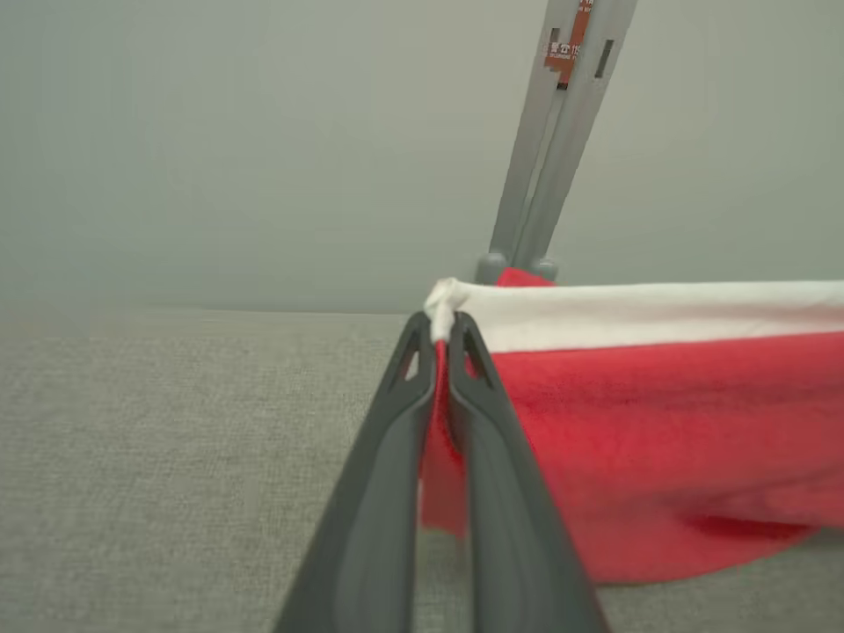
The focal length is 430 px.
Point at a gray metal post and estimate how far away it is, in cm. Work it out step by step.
Location: (558, 132)
Endpoints: (517, 130), (583, 148)
Size in pixels = √((583 - 517)² + (148 - 130)²) = 68 px
Physical size ≈ 7.7 cm
Depth = focal length × physical size / size in pixels = 430 × 7.7 / 68 = 48.7 cm
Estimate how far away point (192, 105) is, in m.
0.425
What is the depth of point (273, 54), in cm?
40.1
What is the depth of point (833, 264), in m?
0.609
